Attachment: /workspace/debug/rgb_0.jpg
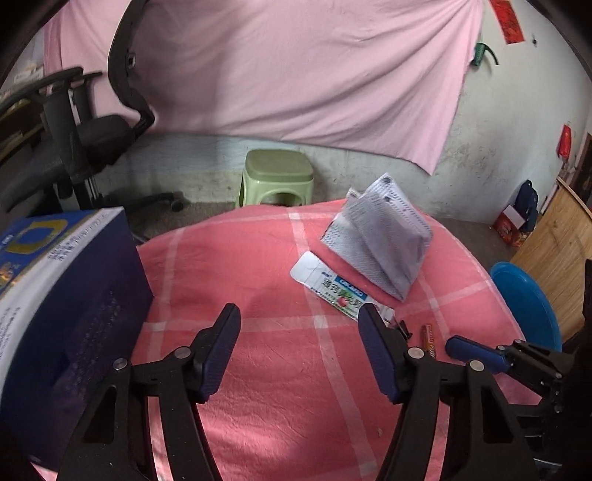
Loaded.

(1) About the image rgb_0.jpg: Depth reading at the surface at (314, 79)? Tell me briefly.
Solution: Estimated at 63.7 centimeters.
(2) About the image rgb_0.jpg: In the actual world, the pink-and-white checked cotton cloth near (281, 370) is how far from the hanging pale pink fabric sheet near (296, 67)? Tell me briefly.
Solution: Roughly 84.9 centimeters in a straight line.
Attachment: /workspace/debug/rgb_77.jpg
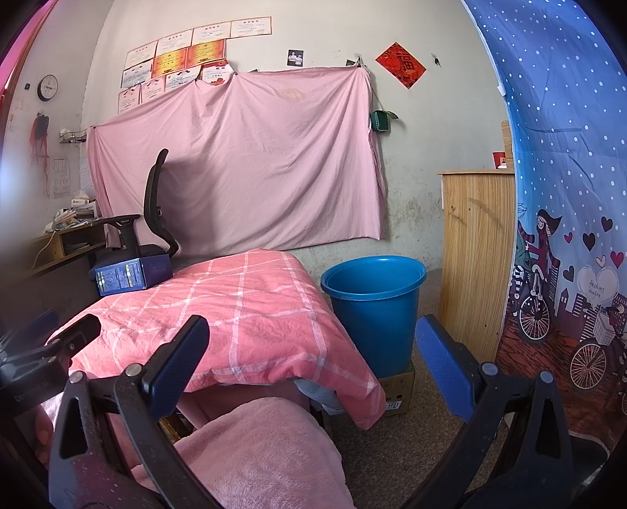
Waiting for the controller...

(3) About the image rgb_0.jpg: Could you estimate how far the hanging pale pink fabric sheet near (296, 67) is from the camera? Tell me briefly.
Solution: Estimated at 59.8 centimeters.
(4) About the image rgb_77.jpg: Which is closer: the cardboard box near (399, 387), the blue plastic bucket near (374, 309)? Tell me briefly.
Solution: The blue plastic bucket is closer.
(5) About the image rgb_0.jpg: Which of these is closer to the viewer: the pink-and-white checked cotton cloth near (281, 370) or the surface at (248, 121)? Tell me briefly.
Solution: The pink-and-white checked cotton cloth near (281, 370), it seems.
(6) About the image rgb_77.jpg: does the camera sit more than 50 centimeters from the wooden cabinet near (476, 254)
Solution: yes
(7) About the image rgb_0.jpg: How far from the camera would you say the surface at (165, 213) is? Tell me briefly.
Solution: 89.1 centimeters, roughly.
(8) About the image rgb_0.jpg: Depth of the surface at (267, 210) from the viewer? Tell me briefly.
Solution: 19.0 centimeters.
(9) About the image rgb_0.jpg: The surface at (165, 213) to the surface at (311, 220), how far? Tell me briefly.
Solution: That's roughly 93.7 centimeters.
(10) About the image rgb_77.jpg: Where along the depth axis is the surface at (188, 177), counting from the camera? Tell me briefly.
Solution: I'd say 122.2 centimeters.
